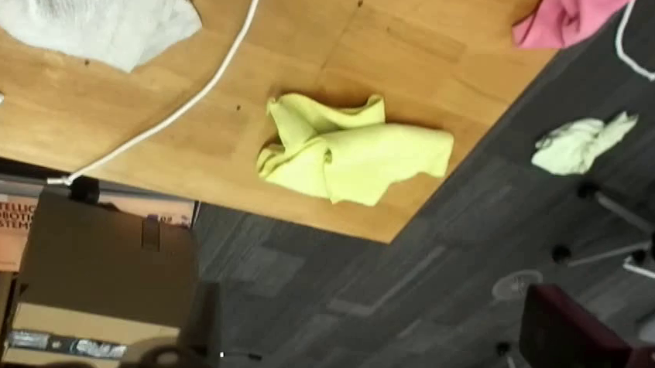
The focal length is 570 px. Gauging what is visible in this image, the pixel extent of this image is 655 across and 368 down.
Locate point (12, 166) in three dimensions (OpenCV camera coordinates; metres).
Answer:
(-0.632, -0.037, 1.087)

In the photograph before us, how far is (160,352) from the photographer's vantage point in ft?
0.360

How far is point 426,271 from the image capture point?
2356 millimetres

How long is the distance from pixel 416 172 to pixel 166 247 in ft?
2.045

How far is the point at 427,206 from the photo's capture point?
6.860ft

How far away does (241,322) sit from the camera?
95.41 inches

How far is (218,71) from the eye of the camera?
1.889 ft

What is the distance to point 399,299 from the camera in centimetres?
246.8

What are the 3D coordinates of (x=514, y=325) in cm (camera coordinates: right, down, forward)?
(88.1, 67.5, 276.7)

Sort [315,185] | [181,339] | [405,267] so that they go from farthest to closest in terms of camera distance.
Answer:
[405,267] → [315,185] → [181,339]

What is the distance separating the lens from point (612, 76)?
1855 millimetres

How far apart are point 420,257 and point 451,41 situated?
175.2 centimetres

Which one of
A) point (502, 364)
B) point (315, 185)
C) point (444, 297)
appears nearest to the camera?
point (315, 185)

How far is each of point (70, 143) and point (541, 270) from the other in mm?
2258

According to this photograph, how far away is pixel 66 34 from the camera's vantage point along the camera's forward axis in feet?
1.385

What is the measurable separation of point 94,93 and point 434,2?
34.8cm

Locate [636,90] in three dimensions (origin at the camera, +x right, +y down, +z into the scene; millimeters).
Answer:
(953, -288, 1912)

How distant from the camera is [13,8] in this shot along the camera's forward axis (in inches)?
15.97

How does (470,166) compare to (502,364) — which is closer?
(470,166)

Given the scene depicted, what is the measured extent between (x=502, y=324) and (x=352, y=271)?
0.915 metres

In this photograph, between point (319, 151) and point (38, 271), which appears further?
point (38, 271)

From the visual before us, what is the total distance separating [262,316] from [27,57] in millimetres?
2016

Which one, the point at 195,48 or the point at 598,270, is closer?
the point at 195,48
